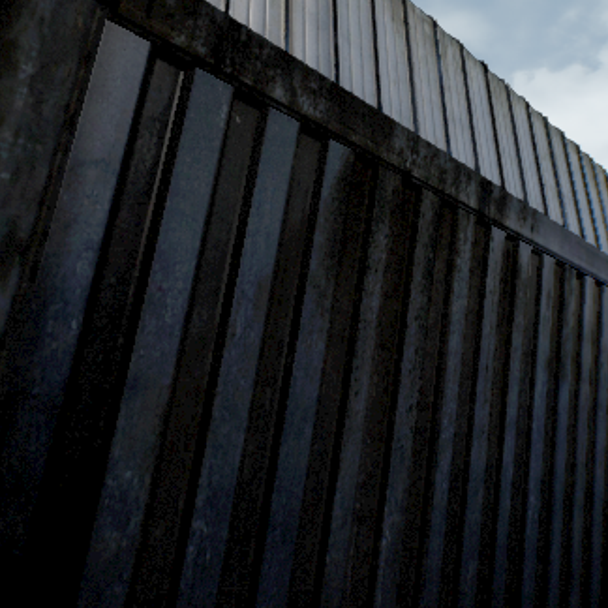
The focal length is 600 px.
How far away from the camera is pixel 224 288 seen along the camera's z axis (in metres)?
1.80

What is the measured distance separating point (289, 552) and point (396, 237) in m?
1.17

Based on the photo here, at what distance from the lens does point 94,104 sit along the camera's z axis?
1.42 m

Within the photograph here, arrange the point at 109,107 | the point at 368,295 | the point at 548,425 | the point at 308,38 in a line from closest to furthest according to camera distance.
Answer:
1. the point at 109,107
2. the point at 368,295
3. the point at 548,425
4. the point at 308,38

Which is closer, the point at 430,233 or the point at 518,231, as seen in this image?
the point at 430,233

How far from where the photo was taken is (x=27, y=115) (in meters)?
1.25

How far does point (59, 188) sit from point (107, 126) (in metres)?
0.23

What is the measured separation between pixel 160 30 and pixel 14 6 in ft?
1.35

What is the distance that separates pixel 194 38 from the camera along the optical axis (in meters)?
1.59

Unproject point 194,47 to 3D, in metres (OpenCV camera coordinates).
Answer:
(-0.31, -0.73, 1.60)

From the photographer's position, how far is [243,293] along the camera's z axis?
71.9 inches

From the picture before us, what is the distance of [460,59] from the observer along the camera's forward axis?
16.6m

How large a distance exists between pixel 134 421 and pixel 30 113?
809 millimetres

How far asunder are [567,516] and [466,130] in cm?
1381

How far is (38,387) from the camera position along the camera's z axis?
140 centimetres

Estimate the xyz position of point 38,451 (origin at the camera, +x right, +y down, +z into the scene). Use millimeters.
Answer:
(-610, 326, 1422)

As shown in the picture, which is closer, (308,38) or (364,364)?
(364,364)

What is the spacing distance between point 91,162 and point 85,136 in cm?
7

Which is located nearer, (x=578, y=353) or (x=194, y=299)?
(x=194, y=299)

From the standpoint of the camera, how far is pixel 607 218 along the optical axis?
939 inches

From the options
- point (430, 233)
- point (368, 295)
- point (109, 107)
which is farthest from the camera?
point (430, 233)

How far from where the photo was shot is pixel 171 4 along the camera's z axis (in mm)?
1529

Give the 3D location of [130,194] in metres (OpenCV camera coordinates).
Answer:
(-0.46, -0.29, 1.54)
